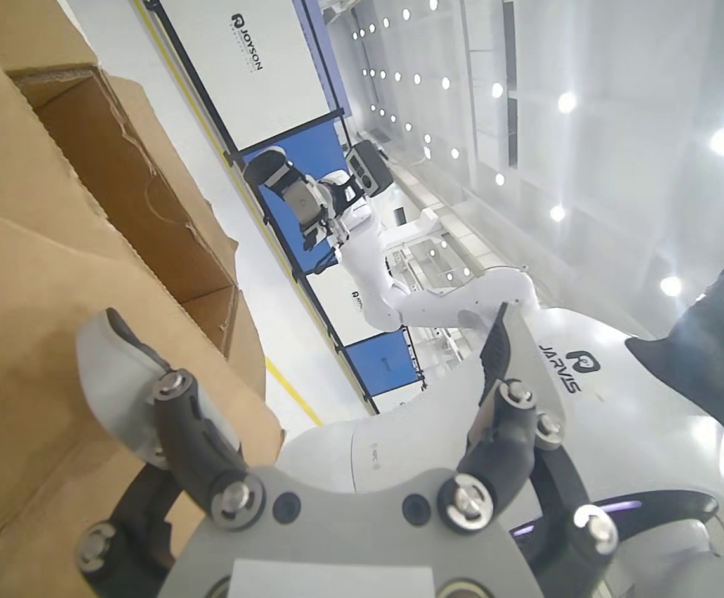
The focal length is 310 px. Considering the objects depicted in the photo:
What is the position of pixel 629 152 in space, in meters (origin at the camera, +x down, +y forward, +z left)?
(-1.748, 3.465, -3.202)

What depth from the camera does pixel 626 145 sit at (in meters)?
3.468

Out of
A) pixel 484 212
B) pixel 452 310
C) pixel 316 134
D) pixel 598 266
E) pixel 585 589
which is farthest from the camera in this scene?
pixel 484 212

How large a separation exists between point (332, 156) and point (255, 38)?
1.068m

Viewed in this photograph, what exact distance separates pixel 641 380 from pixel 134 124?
565 millimetres

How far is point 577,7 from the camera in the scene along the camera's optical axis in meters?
3.126

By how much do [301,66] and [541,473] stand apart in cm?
295.9

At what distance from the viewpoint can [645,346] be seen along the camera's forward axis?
0.378 meters

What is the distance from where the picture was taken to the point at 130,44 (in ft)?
5.628

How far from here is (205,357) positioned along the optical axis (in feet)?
0.634

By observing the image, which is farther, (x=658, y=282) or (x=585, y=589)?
(x=658, y=282)

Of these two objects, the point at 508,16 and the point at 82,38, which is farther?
the point at 508,16

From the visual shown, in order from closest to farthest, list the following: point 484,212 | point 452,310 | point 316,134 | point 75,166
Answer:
point 75,166
point 452,310
point 316,134
point 484,212

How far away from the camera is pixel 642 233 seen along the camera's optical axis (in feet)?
12.346

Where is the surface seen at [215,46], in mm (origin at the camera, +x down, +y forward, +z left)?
(-1883, 2105, 1094)

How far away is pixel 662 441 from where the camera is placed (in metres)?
0.284

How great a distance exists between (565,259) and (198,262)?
5.909 meters

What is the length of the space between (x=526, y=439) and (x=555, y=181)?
222.39 inches

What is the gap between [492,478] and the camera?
6.5cm

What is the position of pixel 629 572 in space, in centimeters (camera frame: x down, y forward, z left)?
(27.3, 27.6, -26.7)

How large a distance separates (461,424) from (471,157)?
6.366 metres

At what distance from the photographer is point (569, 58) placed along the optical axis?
3510 millimetres

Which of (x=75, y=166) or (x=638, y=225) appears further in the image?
(x=638, y=225)
